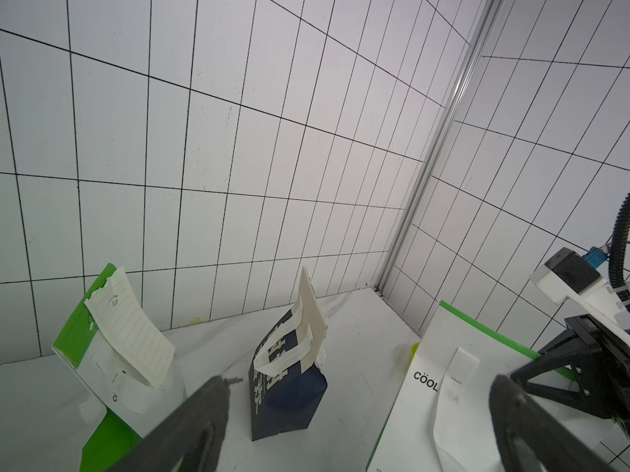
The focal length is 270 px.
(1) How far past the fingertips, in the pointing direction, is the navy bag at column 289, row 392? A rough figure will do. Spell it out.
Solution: Eight inches.
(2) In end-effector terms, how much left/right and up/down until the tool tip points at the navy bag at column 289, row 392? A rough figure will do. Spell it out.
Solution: Left: four inches, down: twelve inches.
